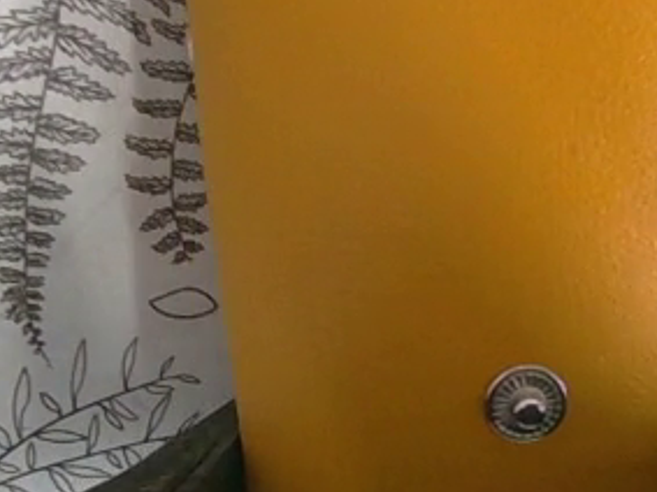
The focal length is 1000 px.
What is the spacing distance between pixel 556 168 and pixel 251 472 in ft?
0.179

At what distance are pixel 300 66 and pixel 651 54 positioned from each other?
0.036 meters

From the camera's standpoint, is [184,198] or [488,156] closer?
[488,156]

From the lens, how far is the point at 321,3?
0.345 feet

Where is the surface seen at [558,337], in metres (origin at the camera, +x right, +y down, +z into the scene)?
(0.025, 0.010, 0.105)

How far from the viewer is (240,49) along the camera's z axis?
111mm

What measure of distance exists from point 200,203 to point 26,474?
4.4cm

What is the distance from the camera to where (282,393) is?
0.117 metres

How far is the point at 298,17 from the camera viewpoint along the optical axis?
0.350 ft

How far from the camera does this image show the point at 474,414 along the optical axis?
0.357 ft

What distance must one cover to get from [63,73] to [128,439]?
51 mm

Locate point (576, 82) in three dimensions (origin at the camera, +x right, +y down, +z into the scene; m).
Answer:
(0.025, -0.017, 0.099)

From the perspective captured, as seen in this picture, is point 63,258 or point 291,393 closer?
point 291,393

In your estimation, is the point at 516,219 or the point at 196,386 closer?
the point at 516,219

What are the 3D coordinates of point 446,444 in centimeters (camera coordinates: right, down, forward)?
(1.3, 2.2, 11.0)

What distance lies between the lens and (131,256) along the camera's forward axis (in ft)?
0.469

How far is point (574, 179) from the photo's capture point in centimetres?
10.1

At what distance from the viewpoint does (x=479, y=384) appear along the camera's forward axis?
10.8 centimetres

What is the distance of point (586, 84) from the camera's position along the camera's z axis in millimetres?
99

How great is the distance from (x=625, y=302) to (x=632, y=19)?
0.030 meters
